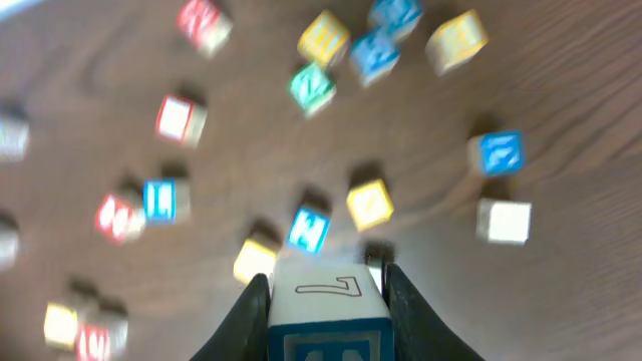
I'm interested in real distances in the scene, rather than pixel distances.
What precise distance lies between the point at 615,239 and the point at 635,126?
3.94 inches

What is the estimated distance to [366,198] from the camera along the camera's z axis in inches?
10.87

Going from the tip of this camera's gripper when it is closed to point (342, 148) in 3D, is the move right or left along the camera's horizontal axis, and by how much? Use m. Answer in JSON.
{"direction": "right", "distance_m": 0.023}

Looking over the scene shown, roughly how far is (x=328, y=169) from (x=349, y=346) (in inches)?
9.40

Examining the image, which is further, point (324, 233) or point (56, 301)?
point (56, 301)

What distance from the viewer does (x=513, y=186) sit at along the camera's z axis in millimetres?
293

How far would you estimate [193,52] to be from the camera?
313 millimetres

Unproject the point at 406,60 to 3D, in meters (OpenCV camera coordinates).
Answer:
(0.081, -0.108, 0.296)

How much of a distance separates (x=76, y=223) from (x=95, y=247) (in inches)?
1.26

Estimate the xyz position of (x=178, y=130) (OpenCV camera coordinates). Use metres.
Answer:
(-0.124, -0.043, 0.288)

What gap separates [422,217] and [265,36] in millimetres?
225

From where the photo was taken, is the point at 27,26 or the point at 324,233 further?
the point at 27,26

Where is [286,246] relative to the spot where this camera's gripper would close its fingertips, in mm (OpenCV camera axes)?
(-30, 30, 220)

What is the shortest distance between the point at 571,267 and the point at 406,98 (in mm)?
214

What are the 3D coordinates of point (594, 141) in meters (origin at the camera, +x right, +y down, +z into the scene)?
(0.244, -0.033, 0.284)

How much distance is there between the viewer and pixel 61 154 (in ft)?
1.09

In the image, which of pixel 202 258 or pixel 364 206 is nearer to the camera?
pixel 364 206

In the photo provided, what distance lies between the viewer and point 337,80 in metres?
0.30

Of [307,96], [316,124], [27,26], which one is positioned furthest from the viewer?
[27,26]

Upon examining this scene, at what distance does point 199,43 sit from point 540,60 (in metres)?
0.31

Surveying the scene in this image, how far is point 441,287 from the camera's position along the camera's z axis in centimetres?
30.4

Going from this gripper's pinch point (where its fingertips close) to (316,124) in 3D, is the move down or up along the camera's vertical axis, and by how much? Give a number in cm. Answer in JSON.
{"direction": "up", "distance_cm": 8.6}

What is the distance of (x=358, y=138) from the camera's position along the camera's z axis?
0.996 ft

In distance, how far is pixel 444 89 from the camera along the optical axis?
0.964 ft

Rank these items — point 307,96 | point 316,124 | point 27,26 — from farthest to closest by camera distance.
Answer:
point 27,26 > point 316,124 > point 307,96

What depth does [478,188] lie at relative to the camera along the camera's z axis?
29.6cm

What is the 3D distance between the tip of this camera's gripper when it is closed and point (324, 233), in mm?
186
